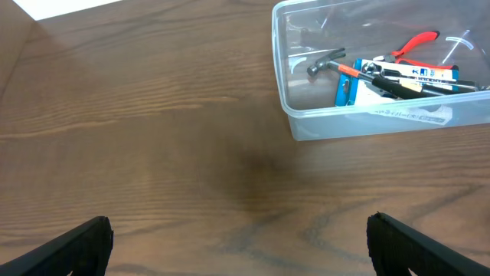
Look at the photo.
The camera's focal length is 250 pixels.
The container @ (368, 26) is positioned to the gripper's right.
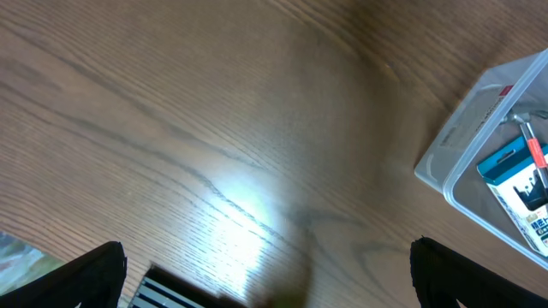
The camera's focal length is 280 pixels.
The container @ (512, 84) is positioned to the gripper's right.
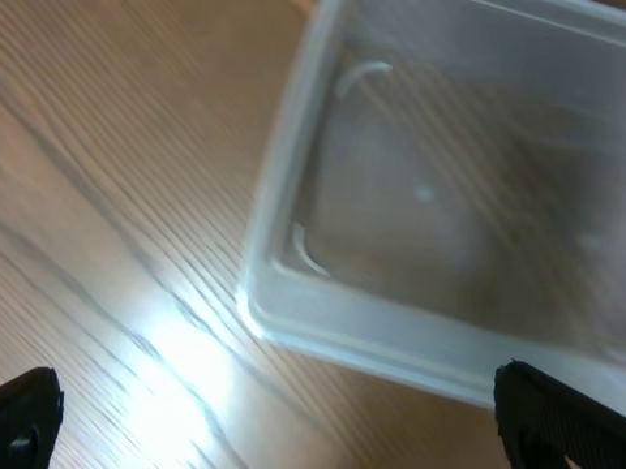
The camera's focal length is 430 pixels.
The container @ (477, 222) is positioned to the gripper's right.
